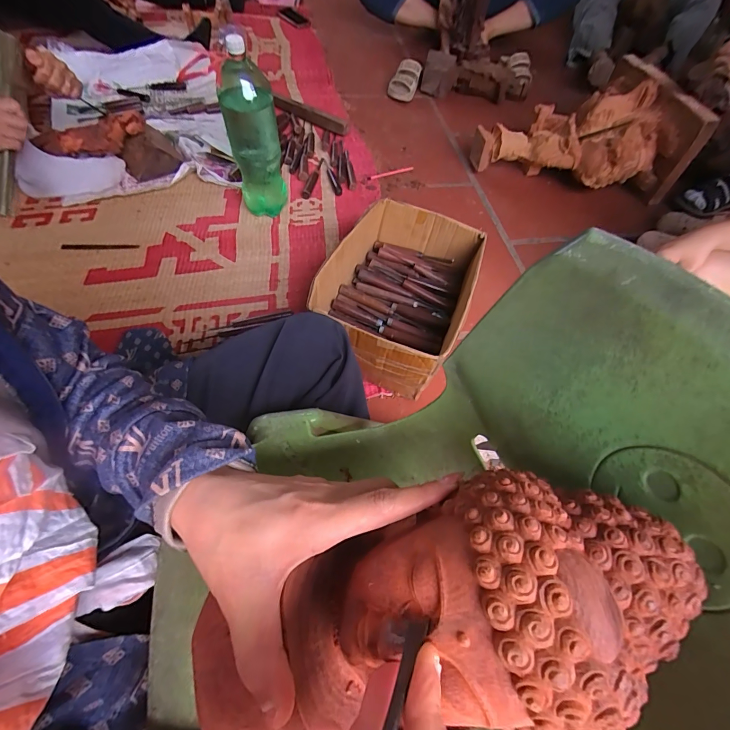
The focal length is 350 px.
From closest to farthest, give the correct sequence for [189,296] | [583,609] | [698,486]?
[583,609], [698,486], [189,296]

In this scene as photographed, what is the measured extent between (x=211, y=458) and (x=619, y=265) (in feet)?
0.805

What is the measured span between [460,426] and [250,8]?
1758 millimetres

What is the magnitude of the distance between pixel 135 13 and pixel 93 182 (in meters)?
0.733

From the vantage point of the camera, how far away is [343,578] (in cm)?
20.2

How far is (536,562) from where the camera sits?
0.439 ft

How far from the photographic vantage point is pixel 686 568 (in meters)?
0.140

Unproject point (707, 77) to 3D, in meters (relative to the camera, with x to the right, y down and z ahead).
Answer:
(0.782, -0.657, 0.803)

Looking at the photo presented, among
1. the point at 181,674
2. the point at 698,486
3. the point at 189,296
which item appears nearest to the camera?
the point at 698,486

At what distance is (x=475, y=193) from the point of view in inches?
37.43

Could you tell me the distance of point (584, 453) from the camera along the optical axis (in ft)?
0.678

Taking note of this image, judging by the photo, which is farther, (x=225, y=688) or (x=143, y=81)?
(x=143, y=81)

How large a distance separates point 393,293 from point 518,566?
0.614 metres

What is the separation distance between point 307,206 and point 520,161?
613 millimetres

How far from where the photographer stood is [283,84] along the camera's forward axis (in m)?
1.117

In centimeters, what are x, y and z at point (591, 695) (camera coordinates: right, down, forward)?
(7.6, 11.1, 11.8)

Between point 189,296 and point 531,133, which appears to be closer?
point 189,296

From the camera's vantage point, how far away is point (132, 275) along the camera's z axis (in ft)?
2.428

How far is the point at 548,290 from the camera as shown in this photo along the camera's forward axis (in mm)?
200

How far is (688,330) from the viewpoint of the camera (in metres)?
0.154

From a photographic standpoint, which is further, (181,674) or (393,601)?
(181,674)

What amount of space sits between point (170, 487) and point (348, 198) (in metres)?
0.880

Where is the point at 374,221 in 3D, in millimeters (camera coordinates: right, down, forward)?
(20, -294, 719)
